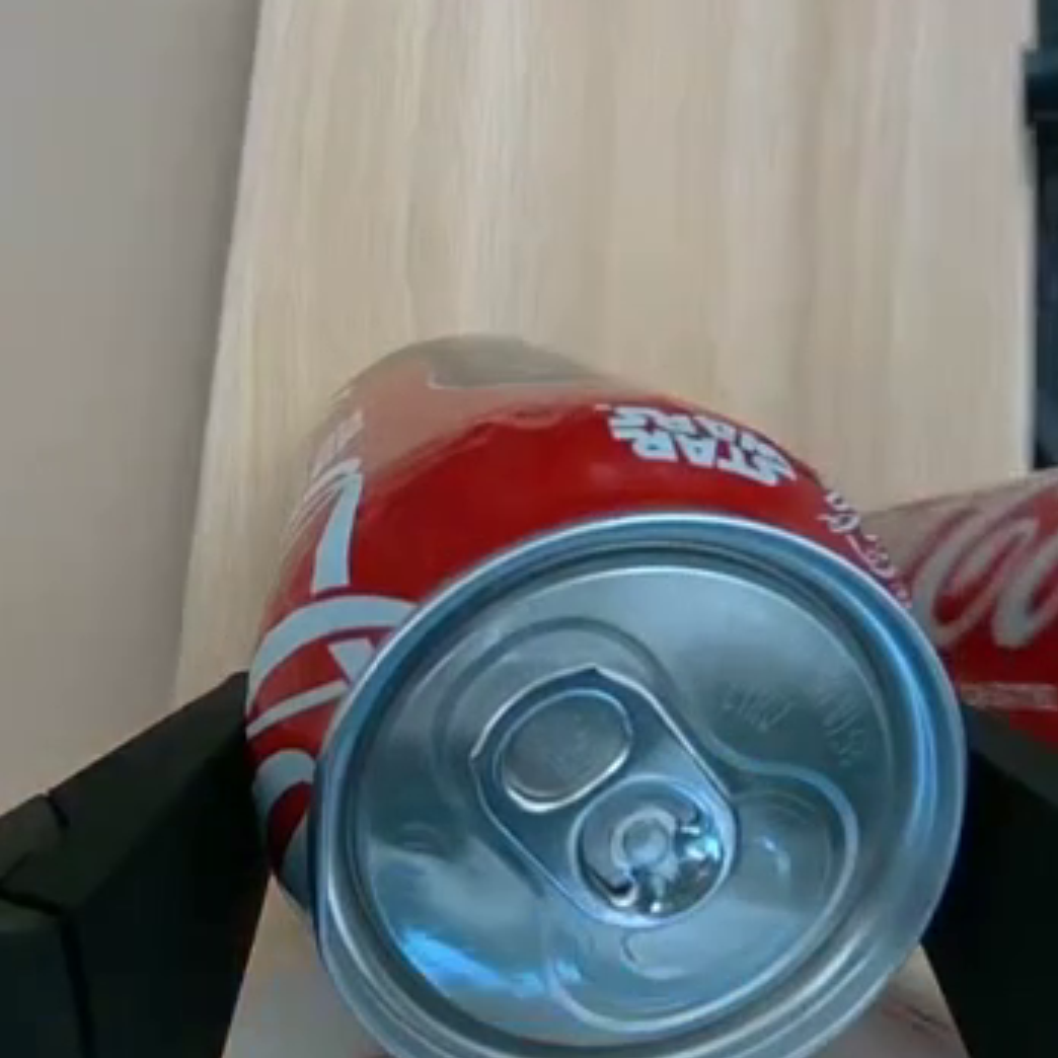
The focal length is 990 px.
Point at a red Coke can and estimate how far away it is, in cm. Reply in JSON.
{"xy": [606, 731], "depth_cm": 7.7}
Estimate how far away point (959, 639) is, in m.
0.158
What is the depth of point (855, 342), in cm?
23.7
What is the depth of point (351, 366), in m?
0.203
